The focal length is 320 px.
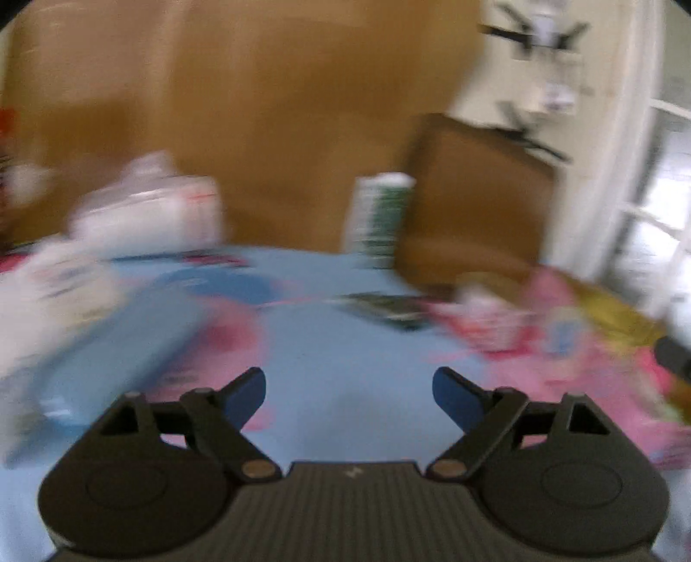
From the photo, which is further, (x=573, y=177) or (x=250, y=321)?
(x=573, y=177)

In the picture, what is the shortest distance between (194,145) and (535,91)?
53.4 centimetres

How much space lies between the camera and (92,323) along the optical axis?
144mm

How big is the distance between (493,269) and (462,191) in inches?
6.48

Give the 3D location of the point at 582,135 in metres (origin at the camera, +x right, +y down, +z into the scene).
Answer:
(0.475, -0.330, 0.473)

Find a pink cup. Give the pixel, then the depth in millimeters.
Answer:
(488, 314), 295 millimeters

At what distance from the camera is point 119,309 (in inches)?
6.45

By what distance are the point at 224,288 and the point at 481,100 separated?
0.458 meters

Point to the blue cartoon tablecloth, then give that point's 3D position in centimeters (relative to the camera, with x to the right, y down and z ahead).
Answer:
(345,337), at (-0.7, 3.6, 26.8)

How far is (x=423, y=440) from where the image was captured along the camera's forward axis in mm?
190

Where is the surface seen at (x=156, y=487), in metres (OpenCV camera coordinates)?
(-0.040, 0.039, 0.047)

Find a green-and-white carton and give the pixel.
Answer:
[381,216]

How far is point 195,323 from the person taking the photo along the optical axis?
0.636 feet

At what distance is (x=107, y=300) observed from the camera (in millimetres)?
160

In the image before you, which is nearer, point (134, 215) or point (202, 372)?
point (202, 372)

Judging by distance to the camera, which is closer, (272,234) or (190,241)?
(190,241)

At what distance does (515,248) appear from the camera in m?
0.536

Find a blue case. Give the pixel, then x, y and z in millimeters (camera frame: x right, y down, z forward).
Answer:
(112, 346), at (-140, 30, 146)

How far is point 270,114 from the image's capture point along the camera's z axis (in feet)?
1.157

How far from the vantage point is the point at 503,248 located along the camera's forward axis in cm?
52.8

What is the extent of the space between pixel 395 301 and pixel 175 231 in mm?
242
